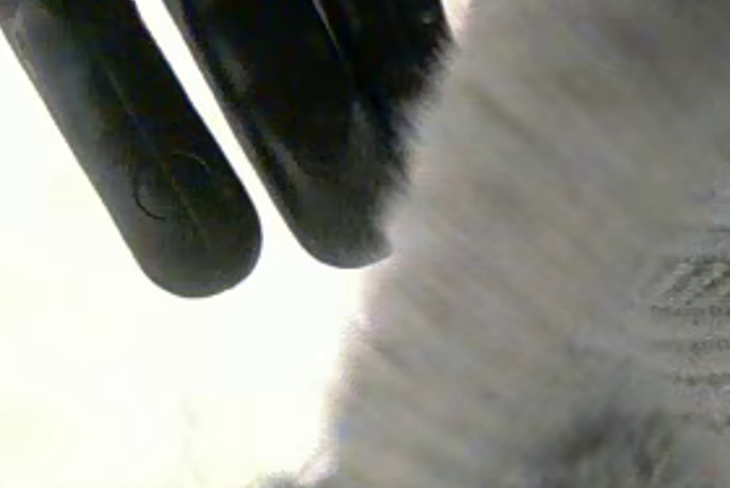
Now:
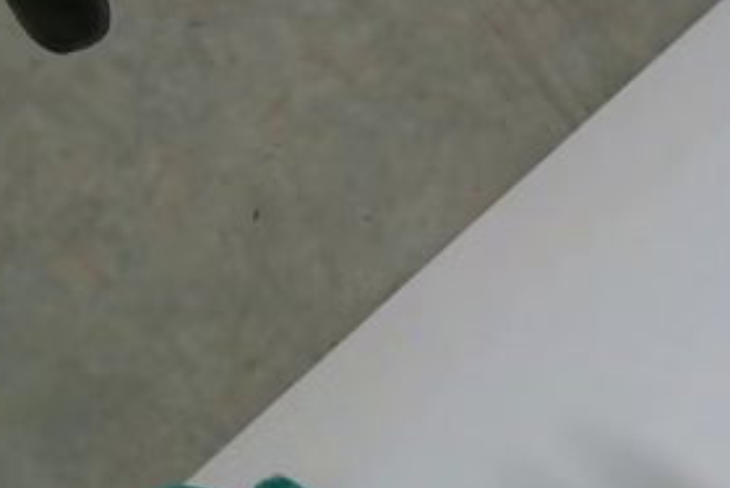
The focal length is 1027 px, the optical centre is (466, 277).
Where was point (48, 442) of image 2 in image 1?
out of view
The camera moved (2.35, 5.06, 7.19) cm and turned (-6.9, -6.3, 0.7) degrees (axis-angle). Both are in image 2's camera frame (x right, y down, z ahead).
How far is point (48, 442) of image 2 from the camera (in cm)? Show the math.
Match in image 1: out of view, so can't triangulate
Estimated depth ≈ 63.9 cm
